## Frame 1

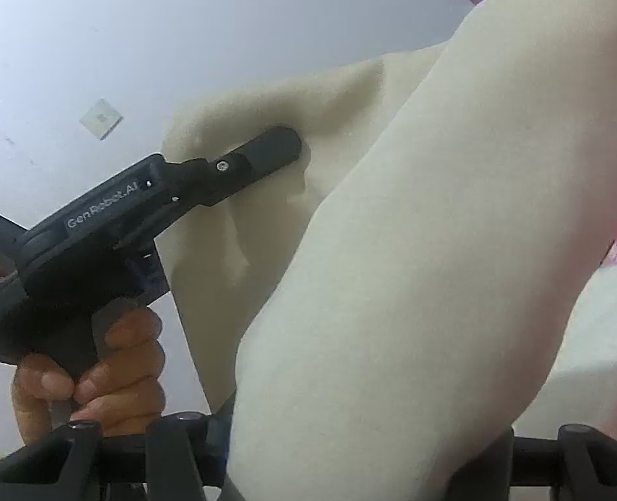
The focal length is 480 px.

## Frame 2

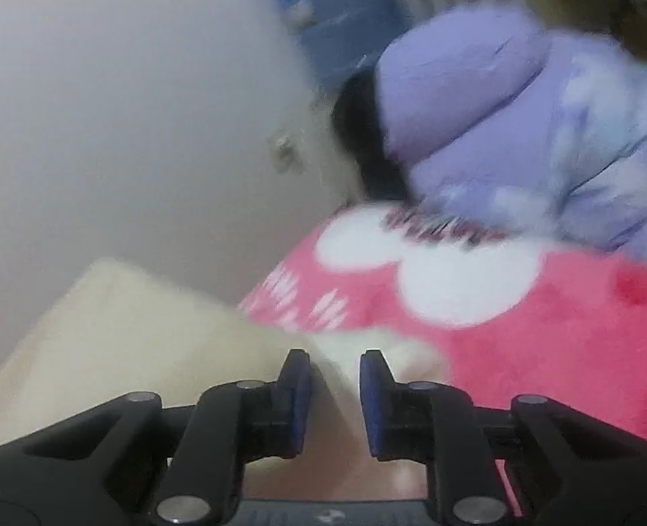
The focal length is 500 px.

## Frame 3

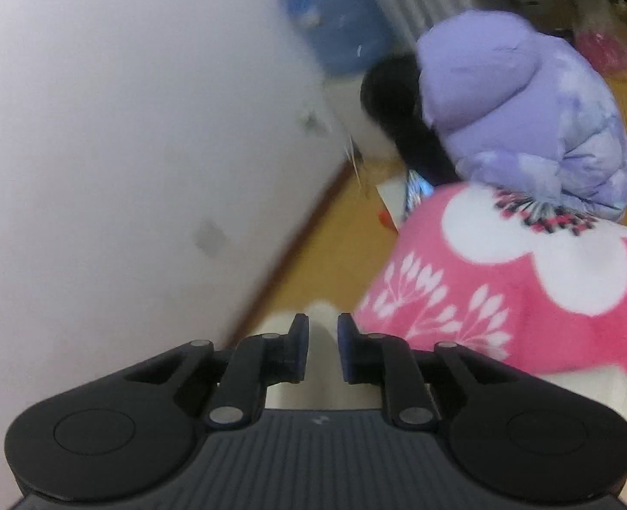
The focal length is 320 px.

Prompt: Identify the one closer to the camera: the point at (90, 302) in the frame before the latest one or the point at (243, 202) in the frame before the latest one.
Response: point at (90, 302) in the frame before the latest one

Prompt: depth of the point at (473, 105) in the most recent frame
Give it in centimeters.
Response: 39.5

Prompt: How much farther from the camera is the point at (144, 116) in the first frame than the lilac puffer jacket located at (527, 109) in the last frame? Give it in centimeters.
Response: 77.5

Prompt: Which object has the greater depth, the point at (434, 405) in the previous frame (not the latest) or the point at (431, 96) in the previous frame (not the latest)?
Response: point at (431, 96) in the previous frame (not the latest)

